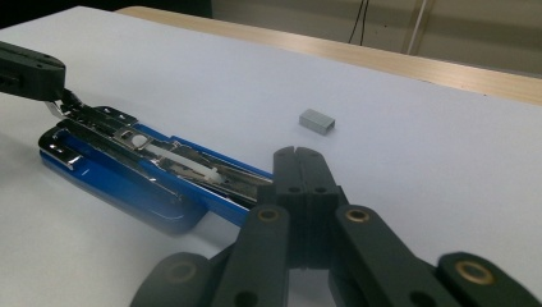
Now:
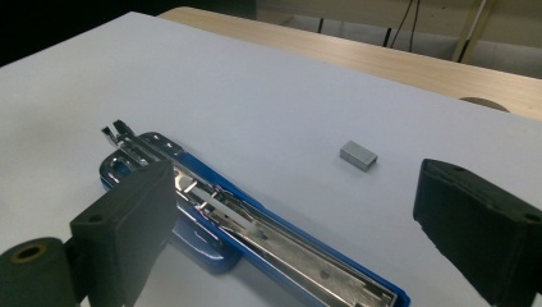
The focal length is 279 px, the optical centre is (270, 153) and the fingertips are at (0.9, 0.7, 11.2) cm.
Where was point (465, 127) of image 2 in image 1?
[412, 97]
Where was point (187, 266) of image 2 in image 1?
[140, 229]
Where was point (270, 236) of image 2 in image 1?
[233, 180]
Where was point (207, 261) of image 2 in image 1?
[164, 220]
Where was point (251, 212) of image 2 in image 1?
[212, 162]
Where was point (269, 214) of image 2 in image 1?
[232, 161]
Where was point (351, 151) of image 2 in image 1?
[310, 117]
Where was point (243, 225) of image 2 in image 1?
[204, 173]
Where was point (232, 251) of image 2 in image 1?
[193, 204]
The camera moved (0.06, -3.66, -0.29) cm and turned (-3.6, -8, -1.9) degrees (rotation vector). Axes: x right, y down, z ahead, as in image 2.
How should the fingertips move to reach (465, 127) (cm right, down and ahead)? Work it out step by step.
Same point in image 1: (412, 97)
Lens distortion: small
Corrected for the turn = (412, 97) rotated by (3.6, 8, 1.9) degrees = (470, 79)
Disparity in y = 79 - 127 = -48 px
Pixels from centre = 79 - 153 = -74 px
Depth = (focal length · move down - pixels from centre · move ahead) / disparity = (279 · (-3.66) - (-74) · (-0.29)) / (-48) = (-1021.14 - 21.46) / (-48) = -1042.6 / (-48) = 21.7 cm
Right of the camera ≈ 15.4 cm
Down from the camera ≈ -2.0 cm
Offset = (right, down, depth) - fingertips = (15.4, -2.0, 21.7) - (0.9, 0.7, 11.2) = (14.5, -2.7, 10.5) cm
Is that point where the fingertips would close? no
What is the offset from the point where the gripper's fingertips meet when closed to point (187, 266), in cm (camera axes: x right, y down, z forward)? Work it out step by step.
Same point in image 1: (140, 229)
Lens distortion: small
Corrected for the turn = (140, 229) rotated by (3.6, 8, 1.9) degrees = (184, 204)
Disparity in y = 204 - 266 = -62 px
Pixels from centre = 204 - 153 = 51 px
Depth = (focal length · move down - pixels from centre · move ahead) / disparity = (279 · (-3.66) - 51 · (-0.29)) / (-62) = (-1021.14 - (-14.79)) / (-62) = -1006.35 / (-62) = 16.2 cm
Right of the camera = (x - centre x) · depth / focal length = (187 - 270) · 16.2 / 279 = -4.8 cm
Down from the camera = (y - centre y) · depth / focal length = (266 - 153) · 16.2 / 279 = 6.6 cm
Offset = (right, down, depth) - fingertips = (-4.8, 6.6, 16.2) - (0.9, 0.7, 11.2) = (-5.7, 5.9, 5.0) cm
Is that point where the fingertips would close? no
